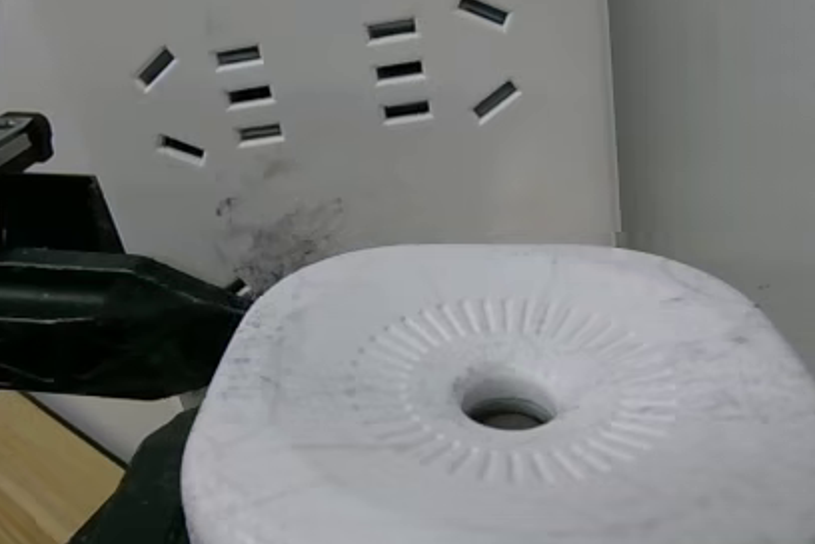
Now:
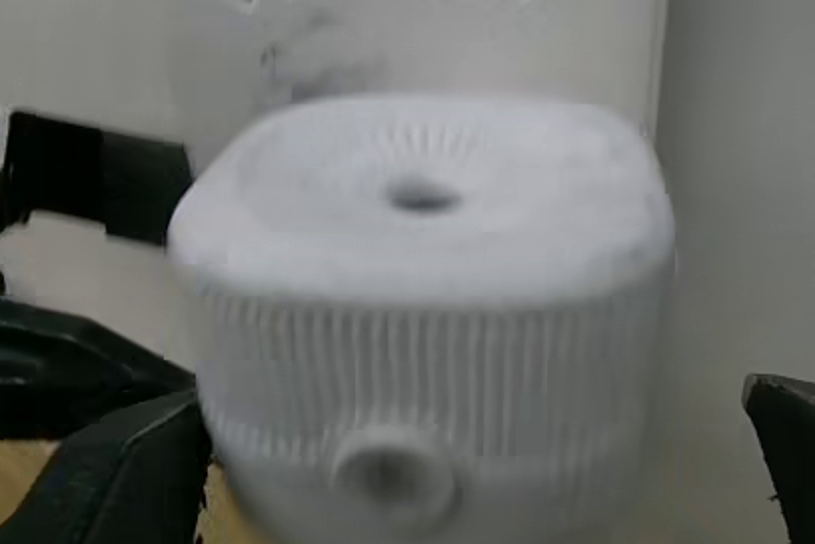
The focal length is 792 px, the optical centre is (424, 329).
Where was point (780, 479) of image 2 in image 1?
on the gripper
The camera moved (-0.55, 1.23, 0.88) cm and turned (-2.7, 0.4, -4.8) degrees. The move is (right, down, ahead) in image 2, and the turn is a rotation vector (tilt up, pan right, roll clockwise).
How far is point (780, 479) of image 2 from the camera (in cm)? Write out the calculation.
Match in image 1: it moves with the camera, so can't triangulate
Depth ~ 9.6 cm
